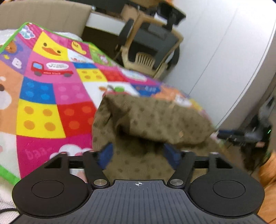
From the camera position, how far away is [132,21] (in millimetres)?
819

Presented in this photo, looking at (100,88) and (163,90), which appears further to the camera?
(163,90)

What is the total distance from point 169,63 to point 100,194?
4.275ft

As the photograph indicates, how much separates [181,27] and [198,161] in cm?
146.5

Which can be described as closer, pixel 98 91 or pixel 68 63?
pixel 98 91

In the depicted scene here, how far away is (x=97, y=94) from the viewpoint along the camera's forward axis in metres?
0.34

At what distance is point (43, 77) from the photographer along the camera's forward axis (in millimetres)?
283

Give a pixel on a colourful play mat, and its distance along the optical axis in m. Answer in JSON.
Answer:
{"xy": [43, 96], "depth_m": 0.229}

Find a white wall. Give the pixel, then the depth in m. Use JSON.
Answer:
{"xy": [224, 51], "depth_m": 0.727}

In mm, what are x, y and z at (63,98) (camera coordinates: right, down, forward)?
(-178, -40, 272)

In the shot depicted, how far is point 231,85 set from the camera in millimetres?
698

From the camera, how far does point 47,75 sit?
0.30 m

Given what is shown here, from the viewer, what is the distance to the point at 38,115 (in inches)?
7.38

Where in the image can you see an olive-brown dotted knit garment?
(151, 124)

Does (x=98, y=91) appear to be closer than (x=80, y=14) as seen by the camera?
Yes

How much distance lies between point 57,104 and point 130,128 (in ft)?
0.57

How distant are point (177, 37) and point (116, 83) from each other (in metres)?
0.86

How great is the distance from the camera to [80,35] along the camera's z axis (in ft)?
3.22

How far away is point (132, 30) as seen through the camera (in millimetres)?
887

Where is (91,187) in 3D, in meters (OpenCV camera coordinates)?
(-0.025, 0.039, 0.059)
